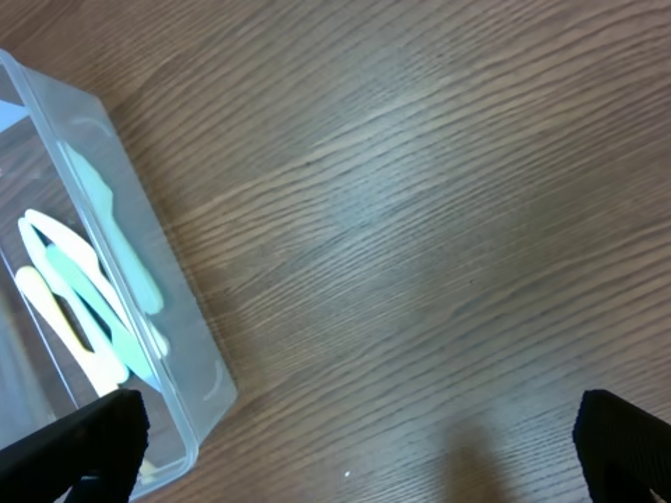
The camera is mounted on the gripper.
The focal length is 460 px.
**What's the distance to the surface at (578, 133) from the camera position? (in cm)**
32.1 cm.

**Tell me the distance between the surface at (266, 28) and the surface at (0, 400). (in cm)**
43.4 cm.

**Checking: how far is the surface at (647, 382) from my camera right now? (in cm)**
32.9 cm.

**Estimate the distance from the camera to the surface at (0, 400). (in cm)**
45.5 cm.

